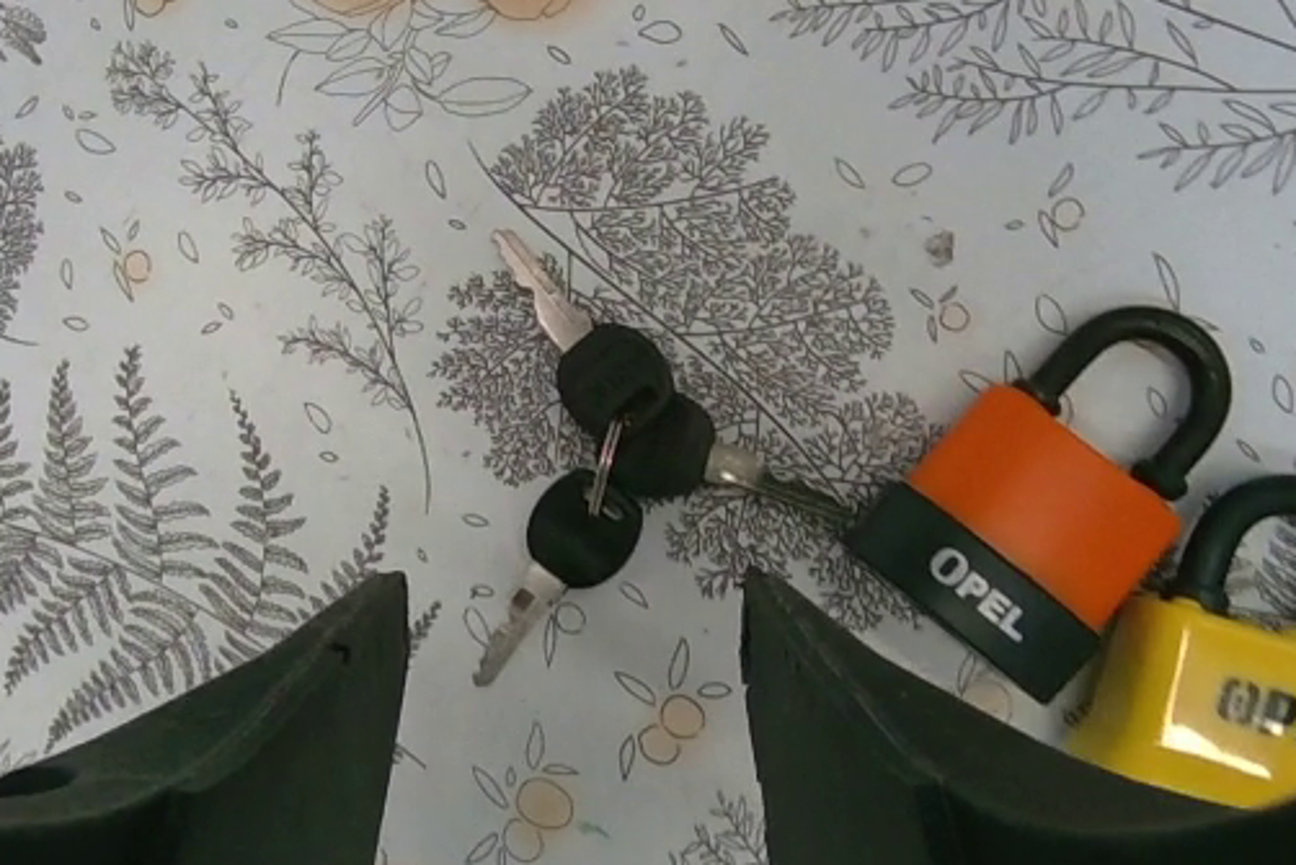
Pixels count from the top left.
[request] In a mirrored copy of this image, which would be further left, the orange padlock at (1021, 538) or the key at (577, 551)?
[reply] the orange padlock
[request] Once the image is turned upside down by a half-turn rotation, is the key at (577, 551) on the left or right of the orange padlock?
[reply] right
